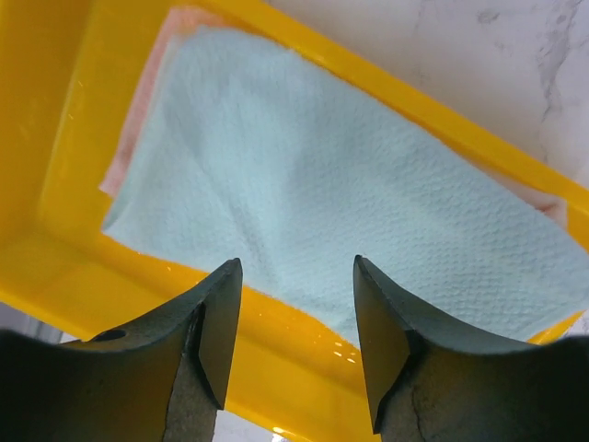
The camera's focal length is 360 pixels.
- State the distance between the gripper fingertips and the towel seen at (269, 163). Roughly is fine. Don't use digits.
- Seven centimetres
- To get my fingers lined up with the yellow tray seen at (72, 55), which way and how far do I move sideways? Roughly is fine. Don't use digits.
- Left: fifteen centimetres
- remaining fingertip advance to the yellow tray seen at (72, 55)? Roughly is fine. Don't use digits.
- Sixteen centimetres
